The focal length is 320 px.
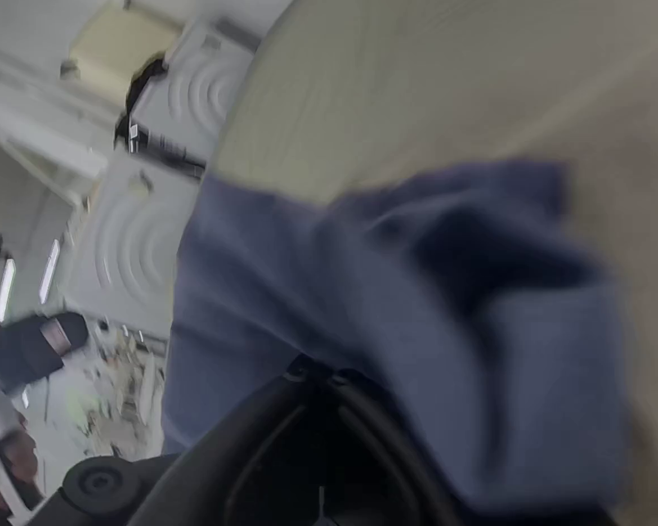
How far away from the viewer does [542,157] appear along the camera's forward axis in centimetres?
7.7

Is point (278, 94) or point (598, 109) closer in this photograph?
point (598, 109)

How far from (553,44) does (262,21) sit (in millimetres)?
1475

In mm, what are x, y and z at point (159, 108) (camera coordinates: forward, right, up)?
(976, -634, 551)

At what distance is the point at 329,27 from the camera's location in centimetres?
31.2

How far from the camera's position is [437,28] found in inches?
5.24

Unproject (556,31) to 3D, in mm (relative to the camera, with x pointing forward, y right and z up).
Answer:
(73, 82, 78)

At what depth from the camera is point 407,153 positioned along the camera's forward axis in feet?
0.43

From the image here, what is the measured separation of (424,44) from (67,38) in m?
2.51

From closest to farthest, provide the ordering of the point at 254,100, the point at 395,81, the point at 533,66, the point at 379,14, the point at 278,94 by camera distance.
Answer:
the point at 533,66 → the point at 395,81 → the point at 379,14 → the point at 278,94 → the point at 254,100

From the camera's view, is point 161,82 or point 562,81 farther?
point 161,82

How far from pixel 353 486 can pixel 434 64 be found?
172 mm

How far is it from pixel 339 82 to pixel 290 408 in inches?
9.03

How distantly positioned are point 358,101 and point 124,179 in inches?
41.77

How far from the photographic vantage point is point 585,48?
64mm

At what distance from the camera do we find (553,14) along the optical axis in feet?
0.24

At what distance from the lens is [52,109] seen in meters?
1.31

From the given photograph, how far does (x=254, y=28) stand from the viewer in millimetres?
1161

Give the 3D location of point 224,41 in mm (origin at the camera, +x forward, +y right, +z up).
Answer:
(1099, -458, 937)

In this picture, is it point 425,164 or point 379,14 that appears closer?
point 425,164

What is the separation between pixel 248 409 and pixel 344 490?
0.04 m

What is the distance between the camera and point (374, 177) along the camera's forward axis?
147mm

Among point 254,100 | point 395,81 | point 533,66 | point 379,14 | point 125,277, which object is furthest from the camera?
point 125,277
